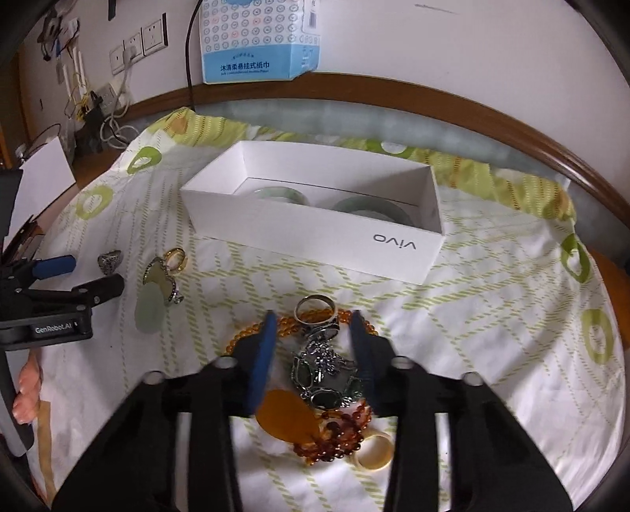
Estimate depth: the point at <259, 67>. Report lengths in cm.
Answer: 22.9
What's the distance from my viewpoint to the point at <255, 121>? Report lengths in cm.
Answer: 34.8
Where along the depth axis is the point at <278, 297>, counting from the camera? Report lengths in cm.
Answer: 14.9
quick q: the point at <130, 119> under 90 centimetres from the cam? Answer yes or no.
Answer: Yes
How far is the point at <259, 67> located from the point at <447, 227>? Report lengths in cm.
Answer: 28.6
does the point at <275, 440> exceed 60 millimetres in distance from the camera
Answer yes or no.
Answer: Yes
